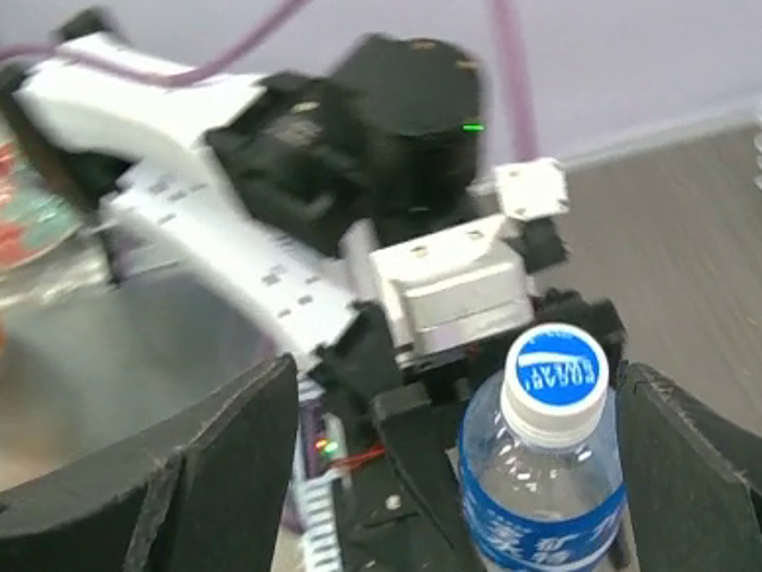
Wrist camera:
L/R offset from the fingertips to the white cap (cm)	right by 2.6
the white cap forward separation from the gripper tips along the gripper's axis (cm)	2.9
